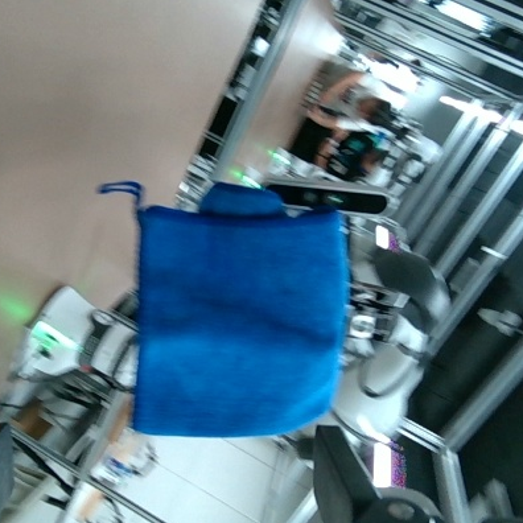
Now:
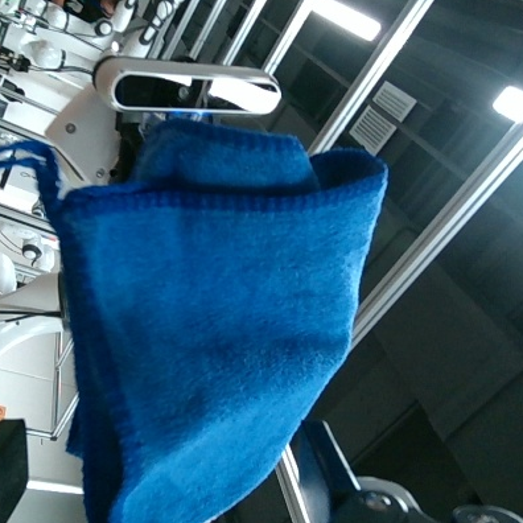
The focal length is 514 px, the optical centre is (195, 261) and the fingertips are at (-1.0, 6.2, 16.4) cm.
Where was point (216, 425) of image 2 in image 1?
[197, 338]
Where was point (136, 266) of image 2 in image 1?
[175, 249]
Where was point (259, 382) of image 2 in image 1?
[238, 328]
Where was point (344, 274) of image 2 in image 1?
[313, 280]
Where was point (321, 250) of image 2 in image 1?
[287, 257]
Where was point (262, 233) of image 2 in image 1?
[248, 241]
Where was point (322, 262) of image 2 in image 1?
[290, 266]
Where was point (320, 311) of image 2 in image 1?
[302, 308]
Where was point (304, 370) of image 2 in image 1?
[280, 340]
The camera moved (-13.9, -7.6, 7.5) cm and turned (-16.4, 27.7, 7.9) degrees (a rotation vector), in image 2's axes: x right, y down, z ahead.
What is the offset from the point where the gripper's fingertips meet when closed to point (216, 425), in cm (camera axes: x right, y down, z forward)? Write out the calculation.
Same point in image 1: (197, 338)
Lens distortion: small
Without the rotation = (197, 338) rotated by (16.4, -27.7, -7.9) degrees = (-71, 206)
Parallax in x = -71 − 216 = -287 px
Pixels from centre = -71 − 195 = -266 px
Depth = (focal length × move right − pixels from centre × move ahead) / parallax = (514 × (-13.9) − (-266) × 7.5) / (-287) = (-7144.6 − (-1995)) / (-287) = -5149.6 / (-287) = 17.9 cm
Right of the camera = (x − centre x) × depth / focal length = (216 − 195) × 17.9 / 514 = 0.7 cm
Down from the camera = (y − centre y) × depth / focal length = (425 − 261) × 17.9 / 514 = 5.7 cm
From the fingertips = (right, down, depth) − fingertips = (0.7, 5.7, 17.9) − (-1.0, 6.2, 16.4) = (1.7, -0.5, 1.5) cm
Would closing now pinch that exact spot? no
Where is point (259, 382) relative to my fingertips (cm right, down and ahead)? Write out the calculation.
Same point in image 1: (238, 328)
Lens distortion: small
Without the rotation = (238, 328) rotated by (16.4, -27.7, -7.9) degrees = (-25, 188)
Parallax in x = -25 − 259 = -284 px
Pixels from centre = -25 − 195 = -220 px
Depth = (focal length × move right − pixels from centre × move ahead) / parallax = (514 × (-13.9) − (-220) × 7.5) / (-284) = (-7144.6 − (-1650)) / (-284) = -5494.6 / (-284) = 19.3 cm
Right of the camera = (x − centre x) × depth / focal length = (259 − 195) × 19.3 / 514 = 2.4 cm
Down from the camera = (y − centre y) × depth / focal length = (382 − 261) × 19.3 / 514 = 4.5 cm
From the fingertips = (right, down, depth) − fingertips = (2.4, 4.5, 19.3) − (-1.0, 6.2, 16.4) = (3.4, -1.7, 2.9) cm
Would closing now pinch that exact spot? no
